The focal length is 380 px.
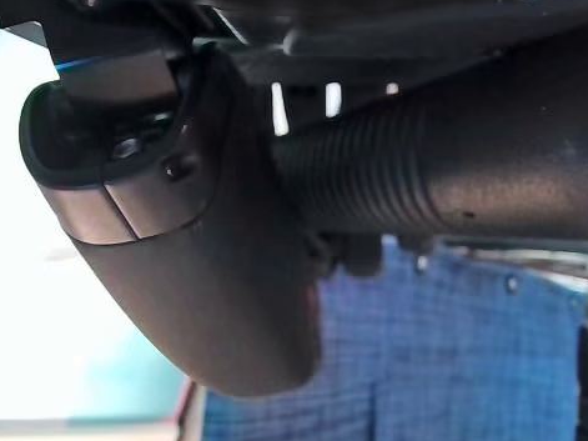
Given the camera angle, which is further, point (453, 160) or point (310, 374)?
point (310, 374)

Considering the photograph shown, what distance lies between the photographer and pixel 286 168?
0.272 ft

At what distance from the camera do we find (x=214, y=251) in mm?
66

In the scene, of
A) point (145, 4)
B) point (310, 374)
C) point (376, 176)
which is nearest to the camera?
point (145, 4)

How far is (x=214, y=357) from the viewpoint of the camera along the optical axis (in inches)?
3.30

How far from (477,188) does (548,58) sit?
24 mm

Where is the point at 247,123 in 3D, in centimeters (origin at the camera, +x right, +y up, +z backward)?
(-0.8, 1.7, -6.7)

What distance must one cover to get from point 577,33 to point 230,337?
83mm

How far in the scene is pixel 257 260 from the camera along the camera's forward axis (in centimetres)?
7.2

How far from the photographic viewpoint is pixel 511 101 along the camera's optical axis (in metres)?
0.060

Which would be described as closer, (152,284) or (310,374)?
(152,284)

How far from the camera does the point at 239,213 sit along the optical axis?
0.215ft

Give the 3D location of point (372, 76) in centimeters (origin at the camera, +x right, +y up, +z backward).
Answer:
(1.7, 3.2, -8.1)

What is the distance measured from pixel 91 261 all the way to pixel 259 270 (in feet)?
0.095

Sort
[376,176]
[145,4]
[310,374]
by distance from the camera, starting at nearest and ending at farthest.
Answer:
[145,4]
[376,176]
[310,374]

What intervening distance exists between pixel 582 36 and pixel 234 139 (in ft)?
0.193

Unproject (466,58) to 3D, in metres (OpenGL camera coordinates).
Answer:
(0.031, 0.029, -0.065)

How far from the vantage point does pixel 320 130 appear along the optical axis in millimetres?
84

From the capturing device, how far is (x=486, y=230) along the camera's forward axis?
0.070 metres

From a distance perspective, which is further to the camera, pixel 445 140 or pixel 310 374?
pixel 310 374

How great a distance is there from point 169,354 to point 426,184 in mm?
66

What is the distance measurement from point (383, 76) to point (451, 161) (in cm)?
2.7

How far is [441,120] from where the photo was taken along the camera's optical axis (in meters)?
0.065
